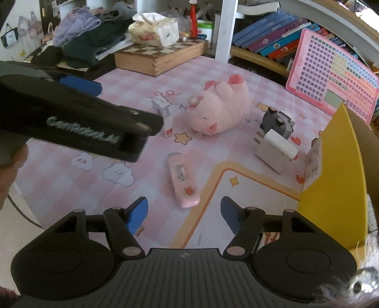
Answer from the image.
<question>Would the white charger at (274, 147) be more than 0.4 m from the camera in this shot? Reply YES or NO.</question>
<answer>NO</answer>
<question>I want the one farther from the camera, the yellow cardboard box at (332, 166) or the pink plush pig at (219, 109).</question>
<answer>pink plush pig</answer>
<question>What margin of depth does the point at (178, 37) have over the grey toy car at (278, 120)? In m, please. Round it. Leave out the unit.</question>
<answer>0.19</answer>
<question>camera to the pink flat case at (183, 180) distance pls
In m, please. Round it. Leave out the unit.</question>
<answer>0.20</answer>
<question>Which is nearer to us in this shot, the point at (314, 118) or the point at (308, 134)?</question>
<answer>point at (308, 134)</answer>
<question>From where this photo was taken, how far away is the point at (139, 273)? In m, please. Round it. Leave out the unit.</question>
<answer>0.04</answer>
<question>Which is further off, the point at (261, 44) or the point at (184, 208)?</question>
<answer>point at (261, 44)</answer>
